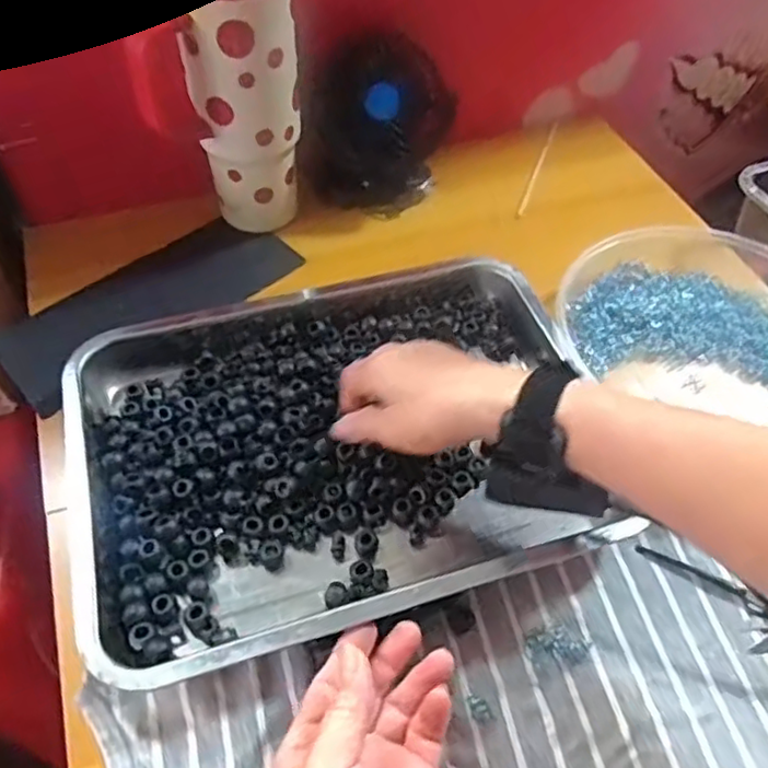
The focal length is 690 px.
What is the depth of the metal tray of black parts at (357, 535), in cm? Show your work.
Edges: (66, 506), (557, 350)
Physical span ≈ 35.3 cm
Apparent span = √((557 − 66)² + (506 − 350)²) = 515 px
Depth = focal length × physical span / apparent span = 690 × 35.3 / 515 = 47.3 cm
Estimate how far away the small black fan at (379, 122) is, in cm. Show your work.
Edges: (381, 30), (381, 215)
Physical span ≈ 16.1 cm
Apparent span = 215 − 30 = 185 px
Depth = focal length × physical span / apparent span = 690 × 16.1 / 185 = 60.0 cm
